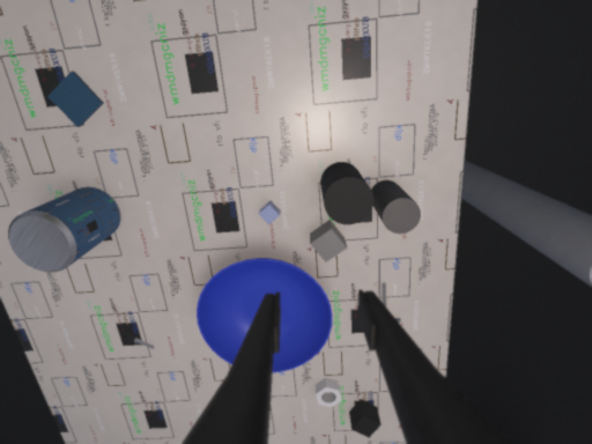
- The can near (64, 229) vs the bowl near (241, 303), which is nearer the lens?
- the can
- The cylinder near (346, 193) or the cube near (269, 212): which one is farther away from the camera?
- the cube
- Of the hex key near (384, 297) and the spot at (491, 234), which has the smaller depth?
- the hex key near (384, 297)
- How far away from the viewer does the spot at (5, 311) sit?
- 159.7 centimetres
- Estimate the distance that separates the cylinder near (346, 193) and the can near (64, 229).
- 30.8 centimetres
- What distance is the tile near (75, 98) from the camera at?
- 42.7 centimetres
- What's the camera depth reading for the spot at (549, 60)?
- 118.4 centimetres
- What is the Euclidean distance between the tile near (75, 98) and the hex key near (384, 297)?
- 48.8 centimetres
